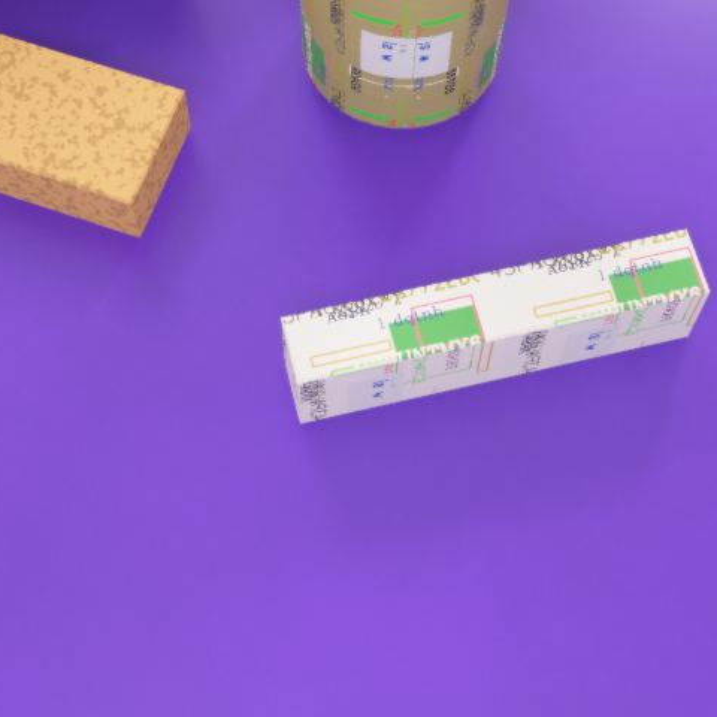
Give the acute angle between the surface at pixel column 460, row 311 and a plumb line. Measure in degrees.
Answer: 90
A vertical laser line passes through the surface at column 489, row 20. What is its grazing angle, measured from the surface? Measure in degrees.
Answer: 0
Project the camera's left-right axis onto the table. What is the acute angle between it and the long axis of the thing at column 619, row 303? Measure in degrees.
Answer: 14
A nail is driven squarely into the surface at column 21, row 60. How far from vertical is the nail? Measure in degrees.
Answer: 0
